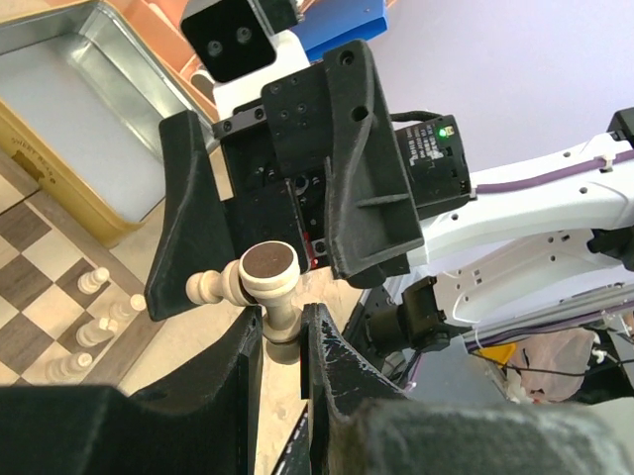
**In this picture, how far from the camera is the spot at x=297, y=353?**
139 millimetres.

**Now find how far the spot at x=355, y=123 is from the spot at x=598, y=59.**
633 millimetres.

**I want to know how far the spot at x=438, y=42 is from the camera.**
682 millimetres.

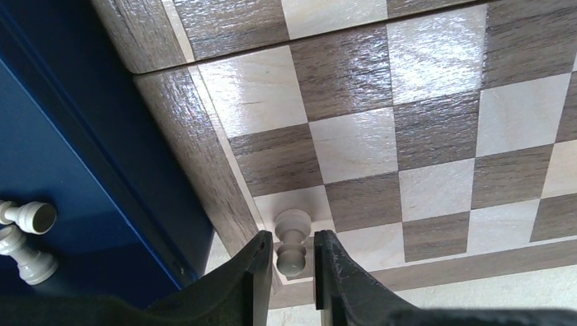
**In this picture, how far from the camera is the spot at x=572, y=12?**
103 millimetres.

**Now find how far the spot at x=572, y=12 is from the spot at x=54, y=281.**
256 millimetres.

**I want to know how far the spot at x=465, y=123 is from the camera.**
126 millimetres.

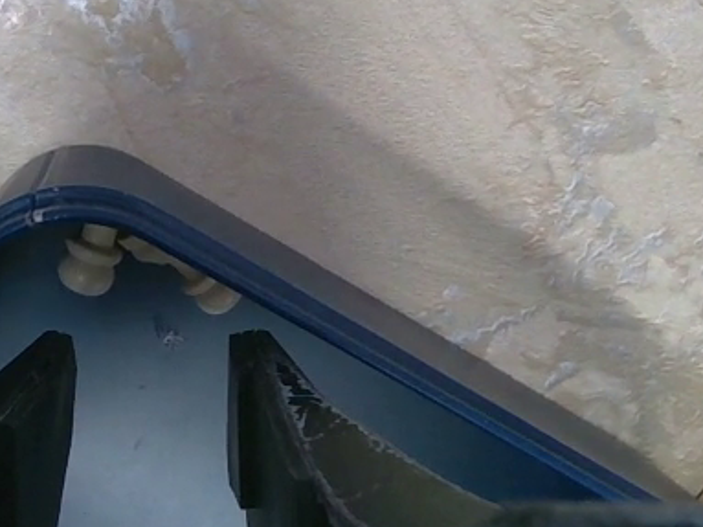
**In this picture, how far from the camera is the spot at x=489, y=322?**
196 millimetres.

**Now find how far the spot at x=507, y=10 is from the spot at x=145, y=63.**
79 millimetres.

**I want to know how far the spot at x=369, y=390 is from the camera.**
185 millimetres.

